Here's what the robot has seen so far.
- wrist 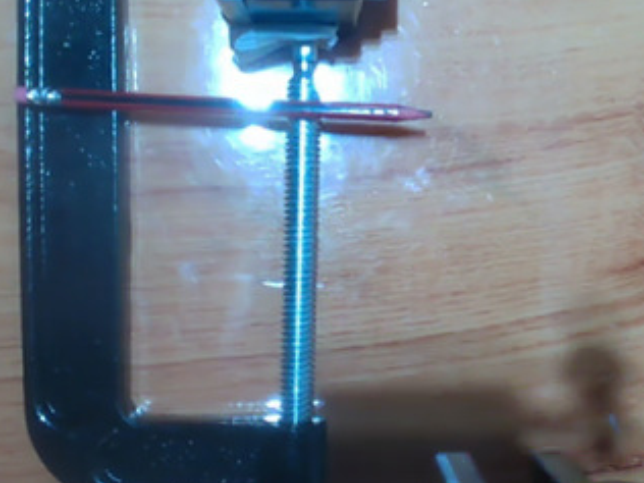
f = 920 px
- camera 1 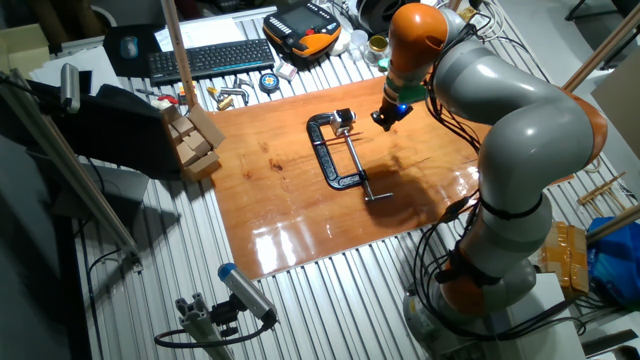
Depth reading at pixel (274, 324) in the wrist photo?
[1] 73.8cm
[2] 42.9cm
[2]

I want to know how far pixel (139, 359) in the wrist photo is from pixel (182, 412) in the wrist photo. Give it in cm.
3.2cm

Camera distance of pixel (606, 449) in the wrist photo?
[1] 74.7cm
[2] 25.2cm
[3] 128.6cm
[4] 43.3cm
[4]

